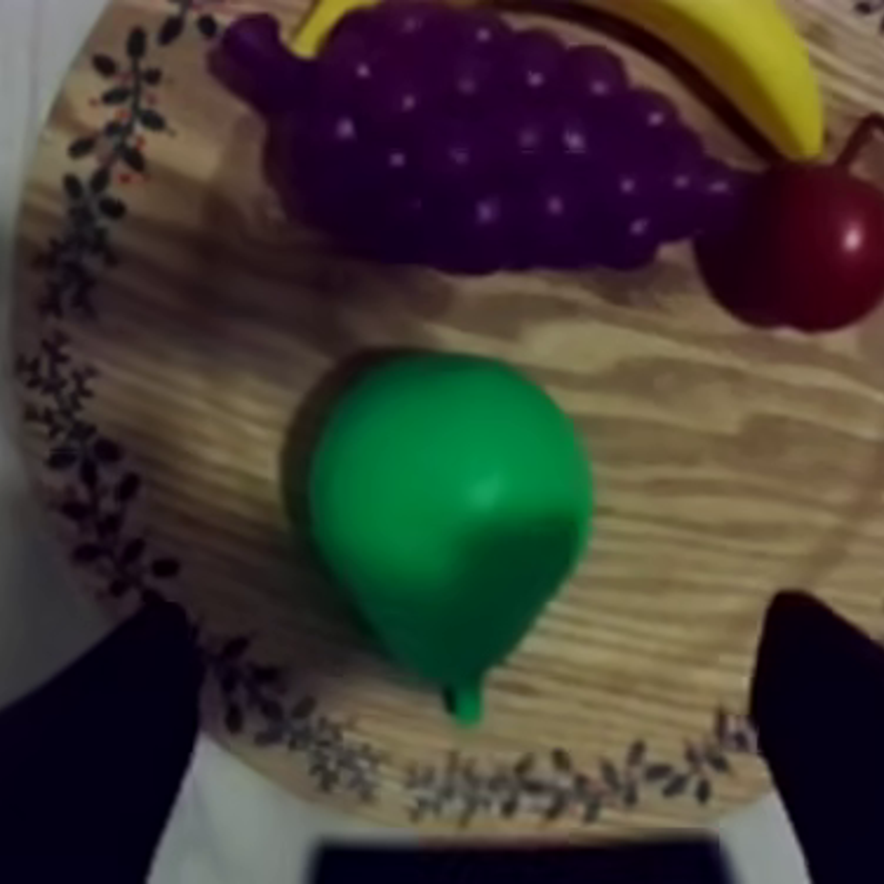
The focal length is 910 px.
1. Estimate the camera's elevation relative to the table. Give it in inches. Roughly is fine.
~10 in
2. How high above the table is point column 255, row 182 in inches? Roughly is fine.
~0 in
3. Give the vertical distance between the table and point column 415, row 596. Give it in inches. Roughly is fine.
~2 in
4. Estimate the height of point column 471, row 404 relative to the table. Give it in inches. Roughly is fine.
~2 in
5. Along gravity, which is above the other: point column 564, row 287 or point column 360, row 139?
point column 360, row 139
